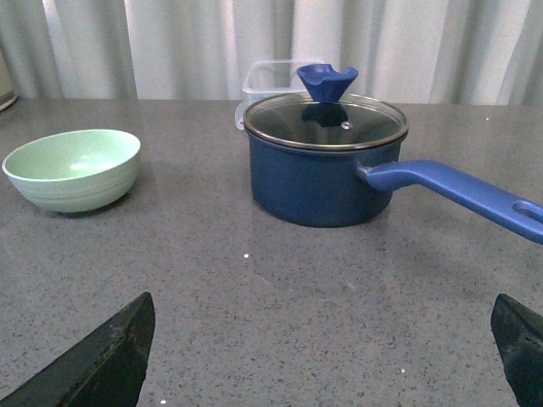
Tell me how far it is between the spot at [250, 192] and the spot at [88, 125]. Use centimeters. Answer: 38.0
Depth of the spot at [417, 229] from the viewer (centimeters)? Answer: 40.9
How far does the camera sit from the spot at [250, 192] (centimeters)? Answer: 48.2
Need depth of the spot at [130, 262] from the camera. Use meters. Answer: 0.371
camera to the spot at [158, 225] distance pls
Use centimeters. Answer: 42.5
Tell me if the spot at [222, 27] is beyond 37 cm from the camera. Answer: yes
